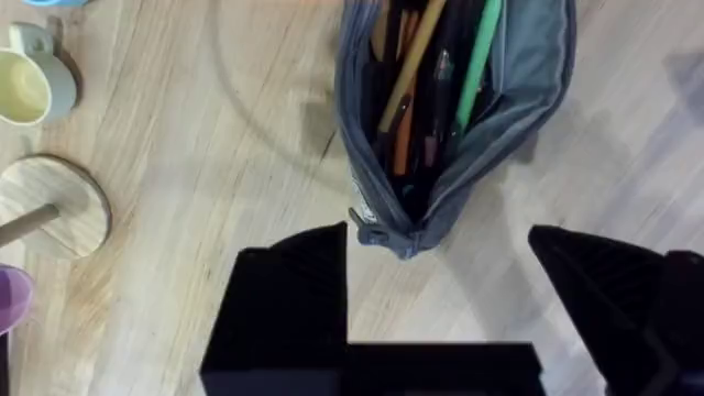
> Is it the small cup near (28,89) or the grey-blue bag near (462,165) that's farther from the camera?
[A] the grey-blue bag [B] the small cup
[B] the small cup
> Is it the green pen near (480,55) or the wooden round stand near (54,204) that's farther from the camera?
[A] the green pen [B] the wooden round stand
[B] the wooden round stand
> Is it the dark pen near (440,94) or the point at (15,168) that's farther from the camera?
[A] the dark pen near (440,94) [B] the point at (15,168)
[B] the point at (15,168)
> Is it the point at (272,286) or the point at (212,286) that's farther from the camera?
[A] the point at (272,286) [B] the point at (212,286)
[B] the point at (212,286)
> Is it the point at (270,279) or the point at (240,165) that's farther from the camera?
[A] the point at (240,165) [B] the point at (270,279)
[A] the point at (240,165)
> Is it the point at (358,39) or the point at (360,319) that's farther from the camera?
[A] the point at (358,39) [B] the point at (360,319)
[B] the point at (360,319)
> What is the Euclidean distance between the point at (212,286) and the dark pen near (440,94)?
[A] 27.9 centimeters [B] 54.9 centimeters
[A] 27.9 centimeters
> Next, the distance between the green pen near (480,55) and the wooden round stand near (54,204).
[A] 37.6 centimeters [B] 69.6 centimeters
[A] 37.6 centimeters
